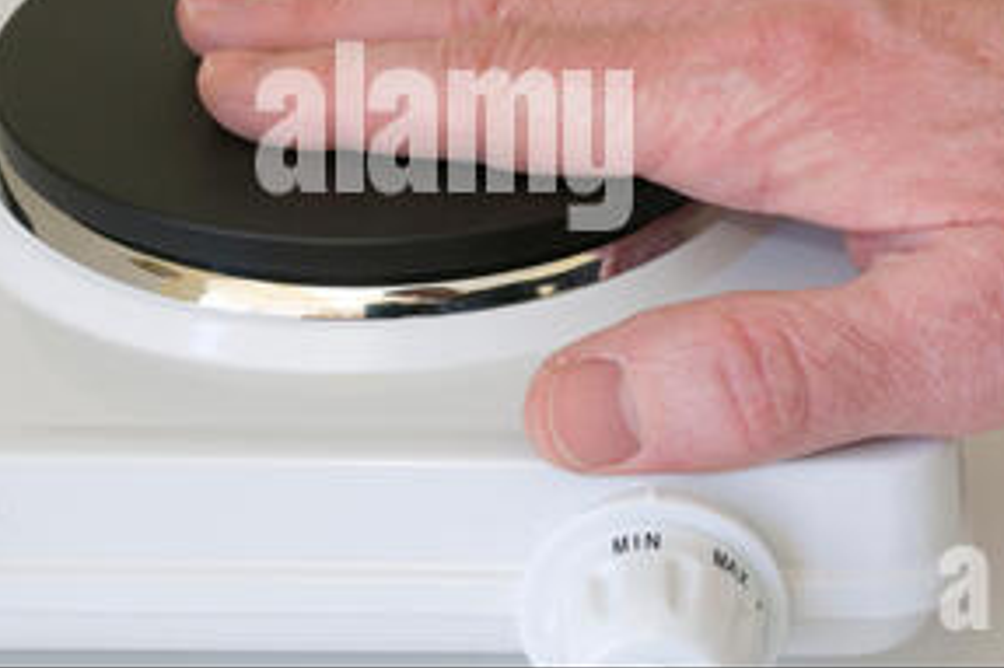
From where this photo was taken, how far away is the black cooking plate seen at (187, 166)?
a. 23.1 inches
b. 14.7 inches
a
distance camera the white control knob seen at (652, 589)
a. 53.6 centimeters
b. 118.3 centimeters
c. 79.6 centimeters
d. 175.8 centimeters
a
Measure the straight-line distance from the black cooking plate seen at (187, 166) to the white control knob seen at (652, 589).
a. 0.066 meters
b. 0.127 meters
b
